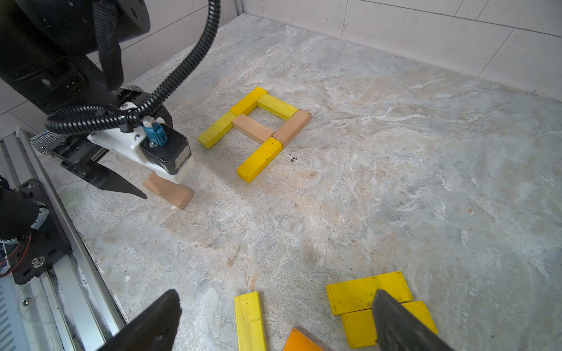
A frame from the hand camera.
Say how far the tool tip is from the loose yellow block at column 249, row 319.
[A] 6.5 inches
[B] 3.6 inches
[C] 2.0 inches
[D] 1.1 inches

[A] 6.5 inches

